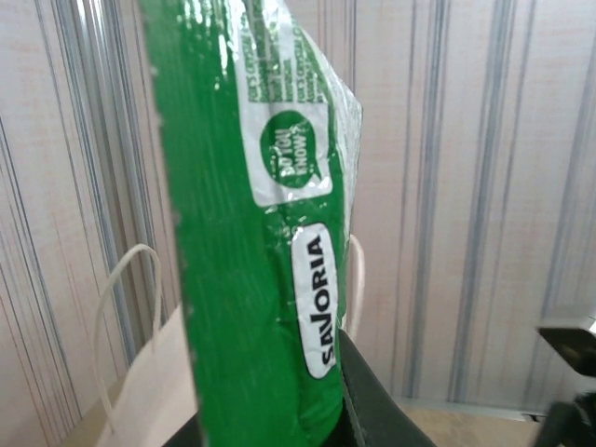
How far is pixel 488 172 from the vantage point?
19.44 inches

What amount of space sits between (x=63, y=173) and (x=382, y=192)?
45.0 cm

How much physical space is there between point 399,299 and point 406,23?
39.2 centimetres

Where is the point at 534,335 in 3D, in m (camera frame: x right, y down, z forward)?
(0.368, 0.176, 0.551)

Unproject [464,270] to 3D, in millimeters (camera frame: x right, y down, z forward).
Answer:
(254, 74, 540)

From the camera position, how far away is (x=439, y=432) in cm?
50.2

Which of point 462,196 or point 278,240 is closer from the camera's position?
point 278,240

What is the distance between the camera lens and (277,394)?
0.191 ft

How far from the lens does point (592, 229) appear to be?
1.610ft

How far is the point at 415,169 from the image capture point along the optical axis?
510 millimetres

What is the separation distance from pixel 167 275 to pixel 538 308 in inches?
23.48

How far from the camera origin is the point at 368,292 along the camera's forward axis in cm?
57.8

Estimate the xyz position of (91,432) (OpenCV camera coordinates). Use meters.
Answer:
(-0.294, 0.307, 0.521)

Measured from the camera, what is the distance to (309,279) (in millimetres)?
61

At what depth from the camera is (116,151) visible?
56.7 centimetres

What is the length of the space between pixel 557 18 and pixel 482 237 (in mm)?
285

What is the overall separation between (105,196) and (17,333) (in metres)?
0.228

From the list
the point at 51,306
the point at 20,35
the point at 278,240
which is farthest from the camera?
the point at 51,306

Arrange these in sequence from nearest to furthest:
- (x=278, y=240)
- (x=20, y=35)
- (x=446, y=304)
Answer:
(x=278, y=240) < (x=20, y=35) < (x=446, y=304)

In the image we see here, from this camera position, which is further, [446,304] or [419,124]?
[446,304]

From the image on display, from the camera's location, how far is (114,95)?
21.51 inches

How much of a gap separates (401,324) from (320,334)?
56.7 cm

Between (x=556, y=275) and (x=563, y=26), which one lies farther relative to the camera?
(x=556, y=275)
